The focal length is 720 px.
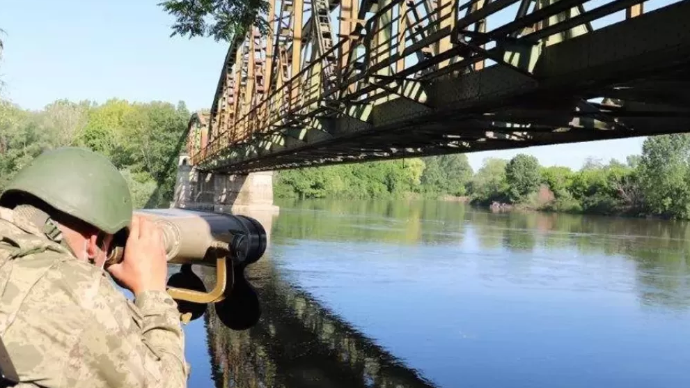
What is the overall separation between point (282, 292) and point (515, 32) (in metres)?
13.1

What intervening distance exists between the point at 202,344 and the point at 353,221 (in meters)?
34.1

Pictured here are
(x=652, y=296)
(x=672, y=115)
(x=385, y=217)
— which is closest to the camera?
(x=672, y=115)

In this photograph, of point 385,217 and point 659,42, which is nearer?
point 659,42

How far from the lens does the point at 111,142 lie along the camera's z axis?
6965cm

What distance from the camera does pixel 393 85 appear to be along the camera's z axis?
9.41 metres

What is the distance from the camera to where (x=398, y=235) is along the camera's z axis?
119ft

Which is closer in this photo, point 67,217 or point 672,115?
point 67,217

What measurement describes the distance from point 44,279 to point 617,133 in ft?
25.3

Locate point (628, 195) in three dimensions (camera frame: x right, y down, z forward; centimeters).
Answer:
(3009, 14, 7526)

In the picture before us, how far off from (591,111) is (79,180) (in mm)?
6099

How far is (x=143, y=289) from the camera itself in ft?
6.83

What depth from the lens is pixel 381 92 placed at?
386 inches

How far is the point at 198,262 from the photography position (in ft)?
9.09

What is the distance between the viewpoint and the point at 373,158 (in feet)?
55.0

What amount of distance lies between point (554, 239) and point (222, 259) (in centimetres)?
3774

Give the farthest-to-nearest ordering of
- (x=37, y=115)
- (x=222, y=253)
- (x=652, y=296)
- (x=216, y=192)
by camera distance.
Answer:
(x=37, y=115), (x=216, y=192), (x=652, y=296), (x=222, y=253)

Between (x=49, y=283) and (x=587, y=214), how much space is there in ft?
260

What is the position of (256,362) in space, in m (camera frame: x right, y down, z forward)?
(-1.40, 2.67, 11.39)

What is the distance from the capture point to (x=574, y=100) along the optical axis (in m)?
6.92

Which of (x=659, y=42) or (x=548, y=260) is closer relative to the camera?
(x=659, y=42)

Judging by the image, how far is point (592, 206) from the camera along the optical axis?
7834 centimetres

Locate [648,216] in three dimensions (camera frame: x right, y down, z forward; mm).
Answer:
(30623, 2314, 71394)
